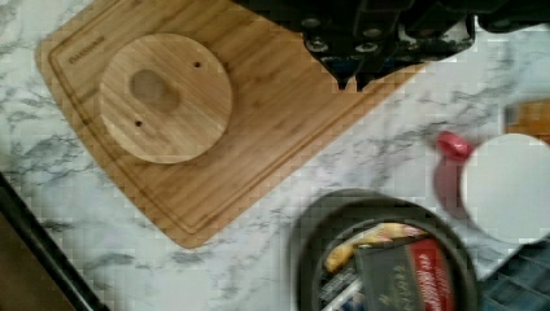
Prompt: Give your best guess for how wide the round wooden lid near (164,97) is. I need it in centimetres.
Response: 14.1 cm

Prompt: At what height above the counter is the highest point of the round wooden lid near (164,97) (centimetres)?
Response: 11.0 cm

